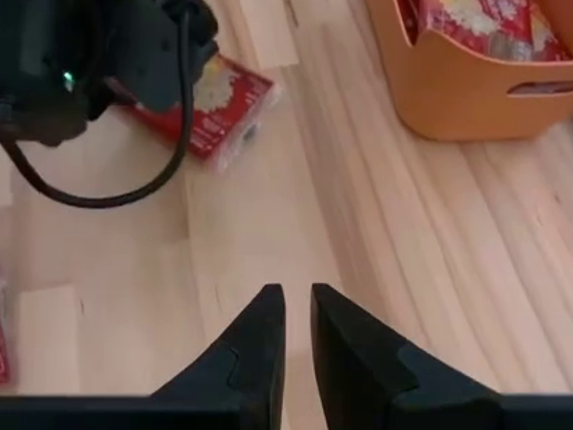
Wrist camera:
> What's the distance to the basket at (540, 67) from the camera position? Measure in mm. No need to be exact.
around 309 mm
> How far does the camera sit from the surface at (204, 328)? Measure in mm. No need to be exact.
around 318 mm
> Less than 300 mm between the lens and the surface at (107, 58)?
yes
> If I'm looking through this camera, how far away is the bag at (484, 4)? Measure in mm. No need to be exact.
around 400 mm
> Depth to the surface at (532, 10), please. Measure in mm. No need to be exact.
around 411 mm
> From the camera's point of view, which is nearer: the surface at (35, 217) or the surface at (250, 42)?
the surface at (35, 217)
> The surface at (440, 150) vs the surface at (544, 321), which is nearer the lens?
the surface at (544, 321)
